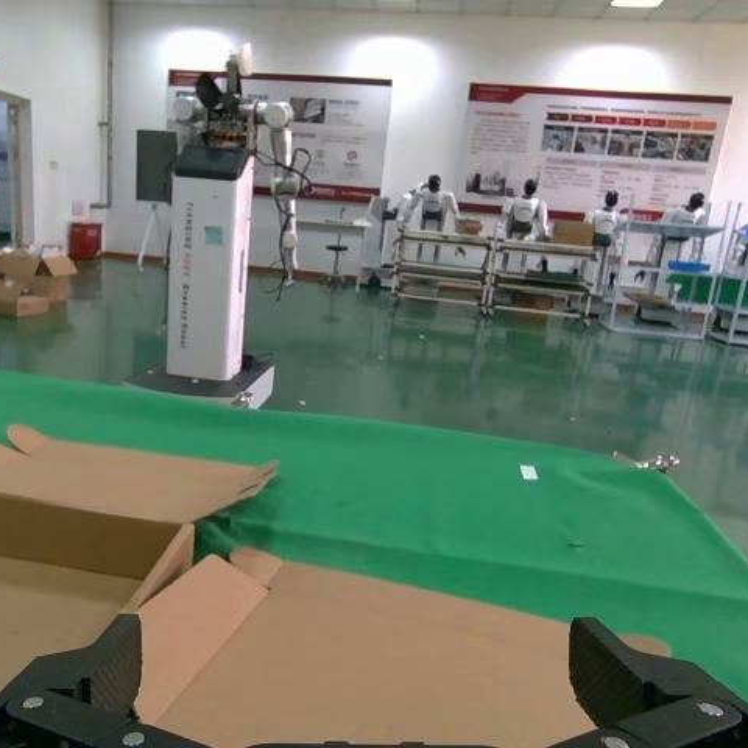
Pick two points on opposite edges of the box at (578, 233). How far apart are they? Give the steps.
Real size: about 35.5 cm
Edge pixels: (553, 230), (593, 235)
Size in pixels = sqrt((593 - 553)^2 + (235 - 230)^2) = 40 px
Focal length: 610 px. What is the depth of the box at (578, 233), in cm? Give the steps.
Distance from the camera = focal length * real size / size in pixels = 610 * 35.5 / 40 = 541.4 cm
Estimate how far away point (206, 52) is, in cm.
636.8
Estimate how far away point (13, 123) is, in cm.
597.9
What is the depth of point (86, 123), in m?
6.639
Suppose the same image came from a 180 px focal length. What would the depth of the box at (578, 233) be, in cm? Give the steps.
Distance from the camera = focal length * real size / size in pixels = 180 * 35.5 / 40 = 159.8 cm
